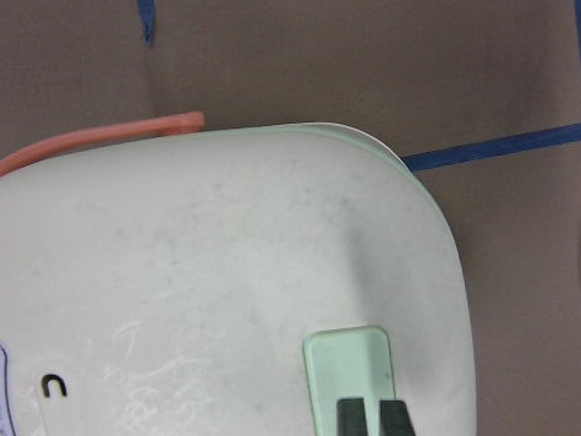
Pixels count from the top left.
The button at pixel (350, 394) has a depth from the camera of 0.17 meters.
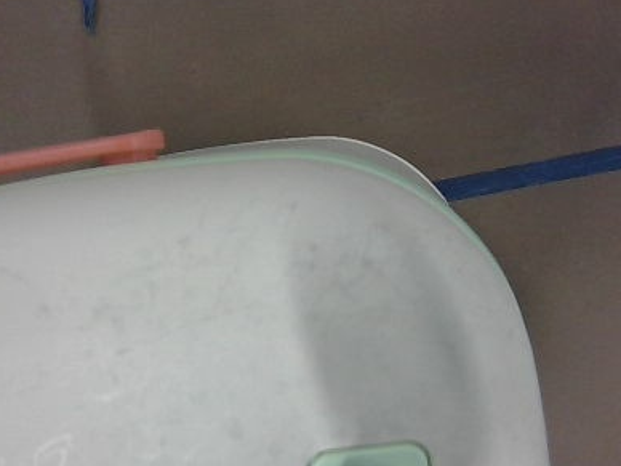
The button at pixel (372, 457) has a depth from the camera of 0.15 meters.
